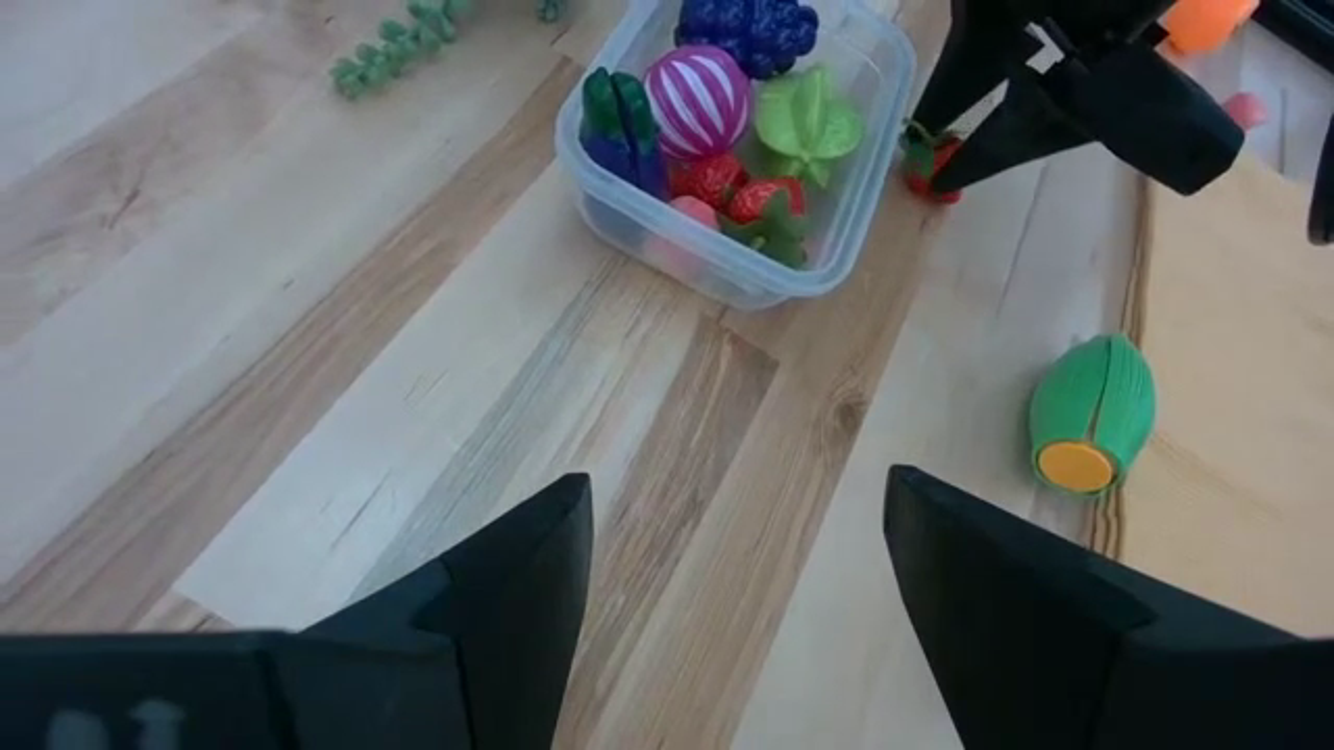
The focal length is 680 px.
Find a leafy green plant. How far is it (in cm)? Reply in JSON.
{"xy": [807, 121], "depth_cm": 29.0}
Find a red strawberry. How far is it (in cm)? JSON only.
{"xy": [711, 178], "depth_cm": 28.1}
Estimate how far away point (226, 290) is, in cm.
23.5
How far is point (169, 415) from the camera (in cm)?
21.5
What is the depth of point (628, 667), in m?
0.226
